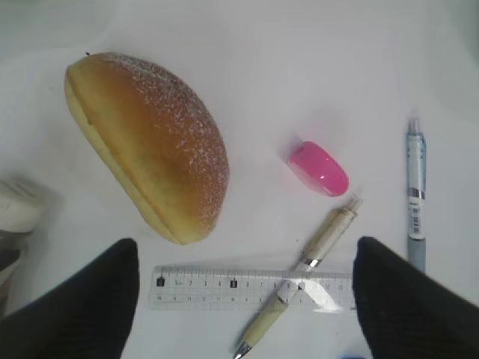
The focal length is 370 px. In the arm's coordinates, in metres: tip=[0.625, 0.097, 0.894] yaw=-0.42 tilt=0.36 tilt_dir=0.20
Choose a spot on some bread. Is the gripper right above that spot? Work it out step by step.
Bread: at (147, 123)
Where the gripper would land: (203, 205)
Offset right in the picture ~ -0.027 m
Offset up in the picture ~ 0.043 m
Picture right, in the arm's axes = (cos(yaw), sin(yaw)) = (cos(-0.42), sin(-0.42)) = (0.913, -0.408)
Picture up, in the arm's axes = (-sin(yaw), cos(yaw)) = (0.408, 0.913)
Move = offset right * picture right + offset up * picture up = -0.027 * (0.913, -0.408) + 0.043 * (0.408, 0.913) = (-0.007, 0.050) m
Goal = tip + move = (0.625, 0.097) + (-0.007, 0.050) = (0.618, 0.147) m
Distance to move = sqrt((-0.007)**2 + 0.050**2) = 0.050 m
Lined up (within 0.02 m)? 0.050 >= 0.02, so no
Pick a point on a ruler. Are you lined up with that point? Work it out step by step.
Ruler: at (180, 288)
Where the gripper would land: (203, 205)
Offset right in the picture ~ -0.005 m
Offset up in the picture ~ -0.071 m
Picture right, in the arm's axes = (cos(yaw), sin(yaw)) = (cos(-0.42), sin(-0.42)) = (0.913, -0.408)
Picture up, in the arm's axes = (-sin(yaw), cos(yaw)) = (0.408, 0.913)
Move = offset right * picture right + offset up * picture up = -0.005 * (0.913, -0.408) + (-0.071) * (0.408, 0.913) = (-0.034, -0.063) m
Goal = tip + move = (0.625, 0.097) + (-0.034, -0.063) = (0.591, 0.034) m
Distance to move = sqrt((-0.034)**2 + (-0.063)**2) = 0.072 m
Lined up (within 0.02 m)? 0.072 >= 0.02, so no
